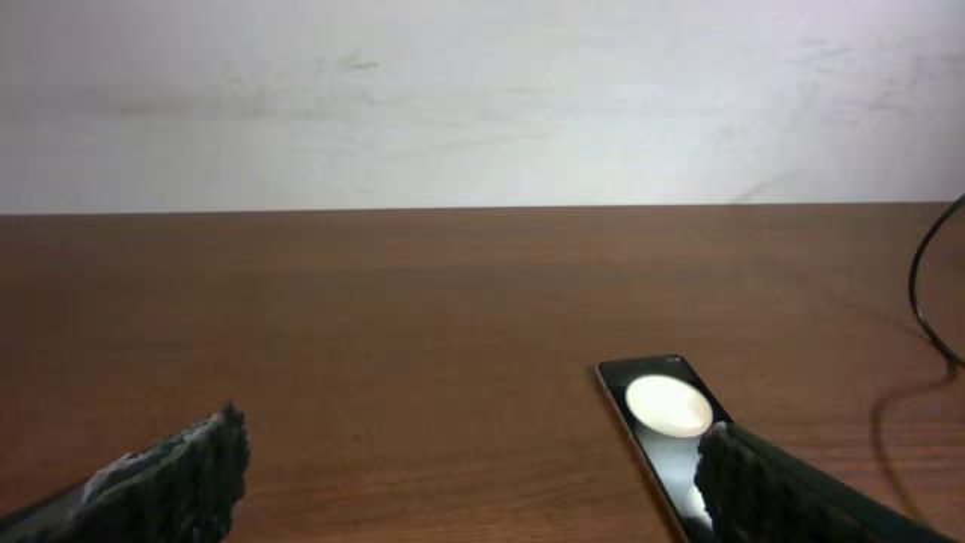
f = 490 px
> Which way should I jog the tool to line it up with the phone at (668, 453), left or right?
Right.
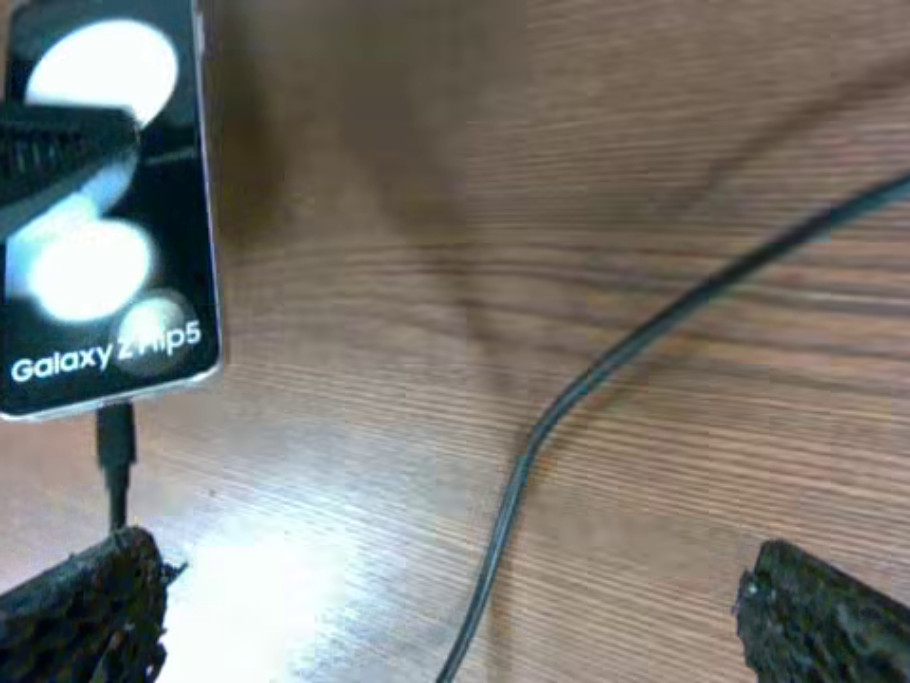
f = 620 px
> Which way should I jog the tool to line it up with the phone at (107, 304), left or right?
Left.
